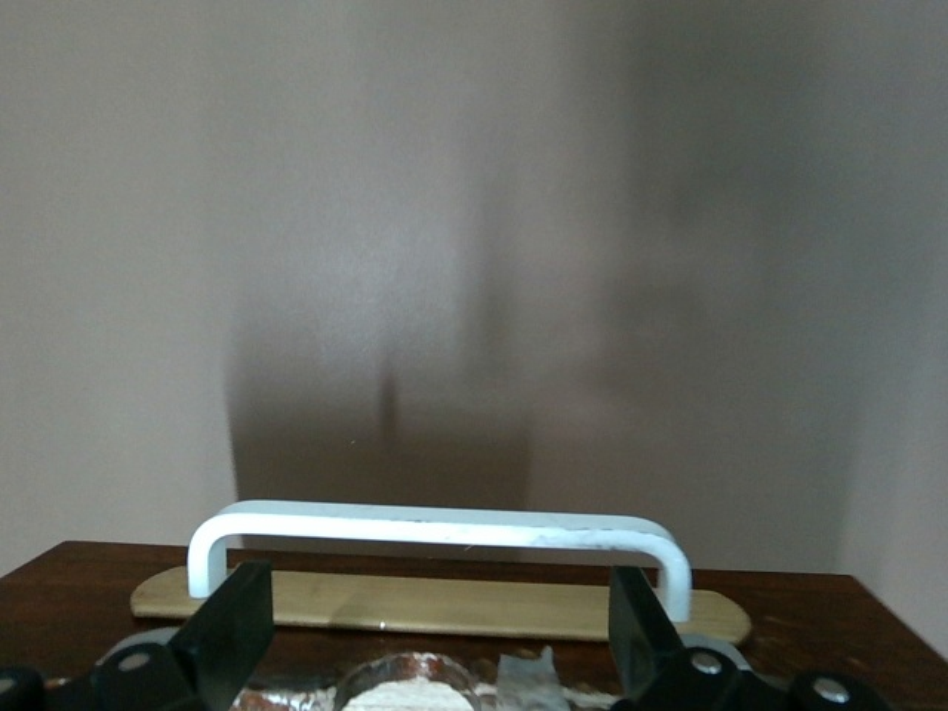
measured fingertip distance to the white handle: 0.052 m
